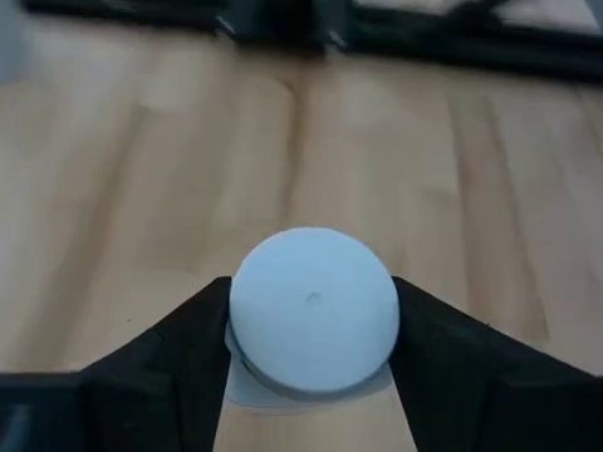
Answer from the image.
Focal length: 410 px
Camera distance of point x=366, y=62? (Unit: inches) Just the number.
16.5
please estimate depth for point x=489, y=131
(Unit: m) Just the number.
0.379
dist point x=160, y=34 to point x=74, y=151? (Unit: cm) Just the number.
17.3
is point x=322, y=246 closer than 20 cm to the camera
Yes
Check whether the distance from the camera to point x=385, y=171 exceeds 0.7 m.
No
